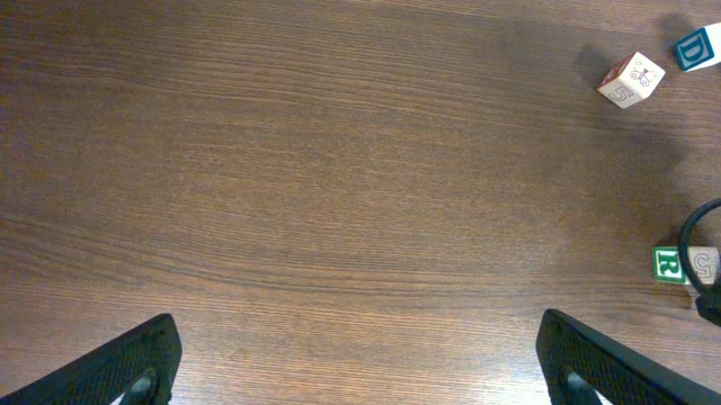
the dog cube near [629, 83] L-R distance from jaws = 9.1 inches to the right
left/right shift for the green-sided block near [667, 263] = 10.6 inches to the right
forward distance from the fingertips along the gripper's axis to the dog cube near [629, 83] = 10.0 inches
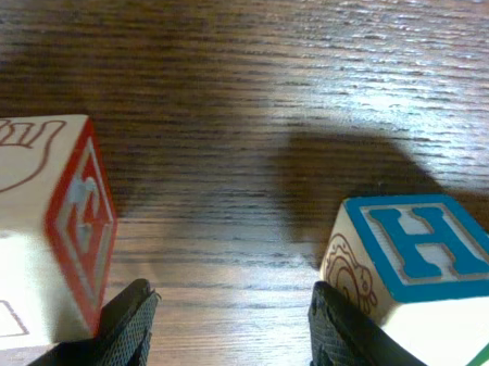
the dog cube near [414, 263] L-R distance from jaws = 1.5 inches to the right
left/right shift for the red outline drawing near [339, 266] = 1.1 inches to the right
